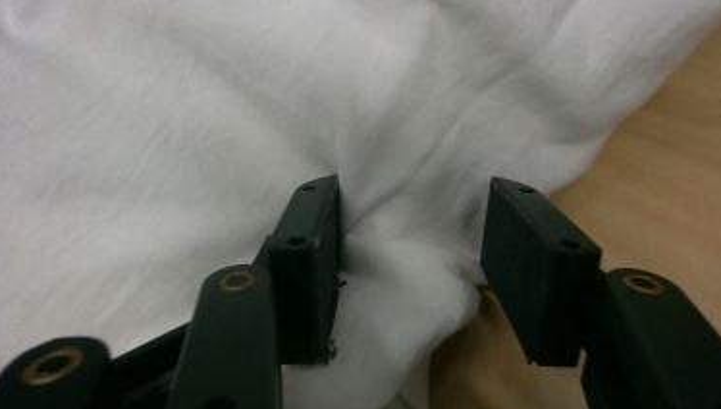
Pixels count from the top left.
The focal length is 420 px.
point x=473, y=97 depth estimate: 0.11 m
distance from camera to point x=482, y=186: 0.11 m
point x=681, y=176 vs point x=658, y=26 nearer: point x=658, y=26
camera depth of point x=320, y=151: 0.12 m
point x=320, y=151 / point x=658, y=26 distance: 0.09 m
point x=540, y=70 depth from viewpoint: 0.11 m
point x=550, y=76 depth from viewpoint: 0.11 m
